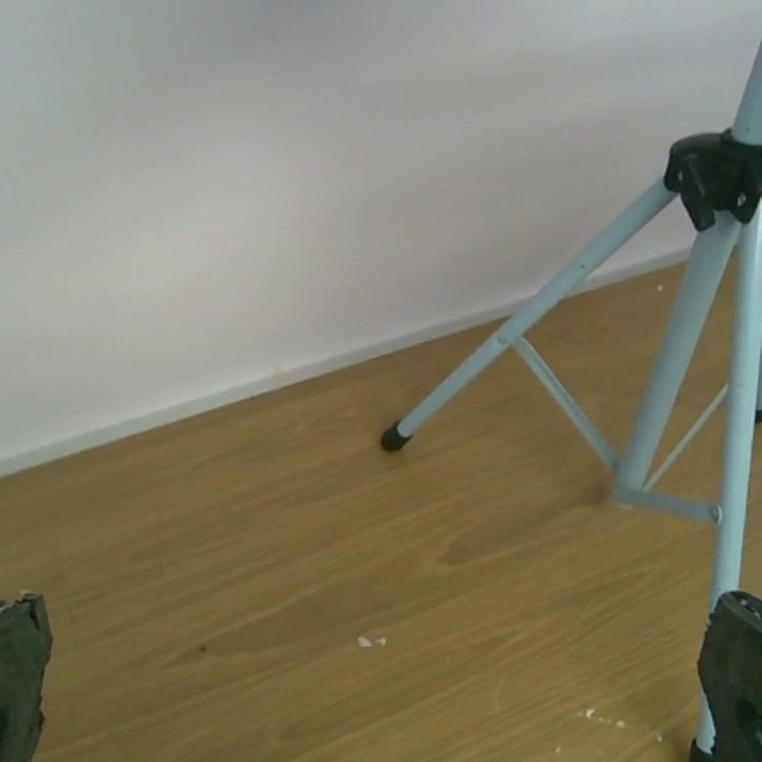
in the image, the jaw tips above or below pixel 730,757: above
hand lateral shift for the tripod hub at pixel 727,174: right 0.168 m
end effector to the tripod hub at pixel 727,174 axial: 0.262 m
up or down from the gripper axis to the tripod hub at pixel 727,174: up
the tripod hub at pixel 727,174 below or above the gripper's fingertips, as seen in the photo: above
